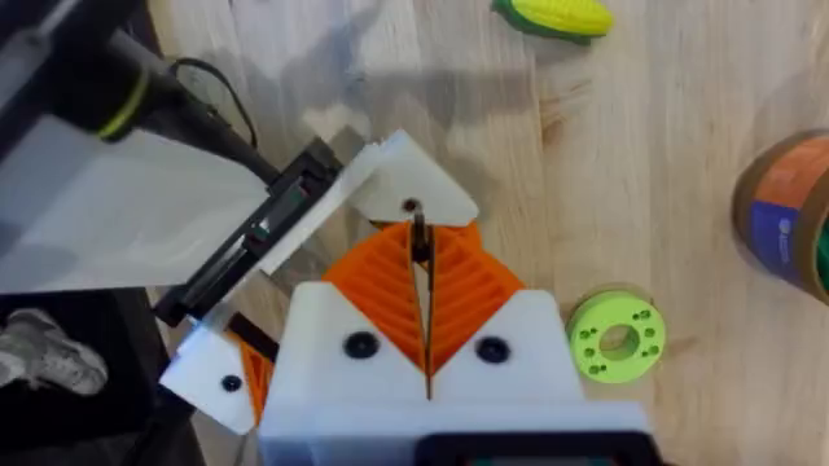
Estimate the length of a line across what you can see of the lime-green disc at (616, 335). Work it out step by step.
Physical size ≈ 8.8 cm
Edge pixels: (616, 290), (616, 382)
Size in the image = 382 - 290 = 92 px
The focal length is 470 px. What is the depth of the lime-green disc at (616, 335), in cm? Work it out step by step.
Distance = focal length × physical size / size in the image = 470 × 8.8 / 92 = 45.0 cm
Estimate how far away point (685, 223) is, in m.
0.42
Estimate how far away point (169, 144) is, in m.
0.16
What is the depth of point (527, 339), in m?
0.14
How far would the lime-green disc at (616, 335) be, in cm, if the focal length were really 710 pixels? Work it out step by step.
Distance = focal length × physical size / size in the image = 710 × 8.8 / 92 = 67.9 cm
